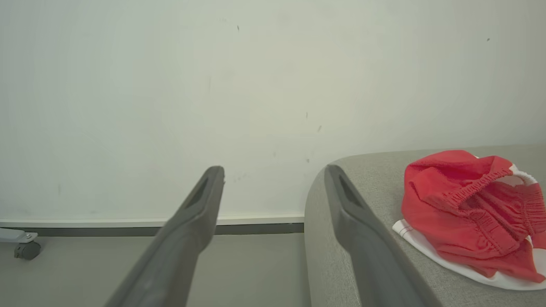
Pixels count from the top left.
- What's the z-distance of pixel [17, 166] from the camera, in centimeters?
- 73.4cm, roughly.
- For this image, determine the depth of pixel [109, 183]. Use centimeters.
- Pixel [109, 183] sits about 73.9cm away.
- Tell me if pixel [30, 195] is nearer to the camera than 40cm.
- no
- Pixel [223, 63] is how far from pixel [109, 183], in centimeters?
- Approximately 48.8cm.
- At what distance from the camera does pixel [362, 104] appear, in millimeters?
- The camera is 606mm from pixel [362, 104].
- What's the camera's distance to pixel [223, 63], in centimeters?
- That's 59.2cm.
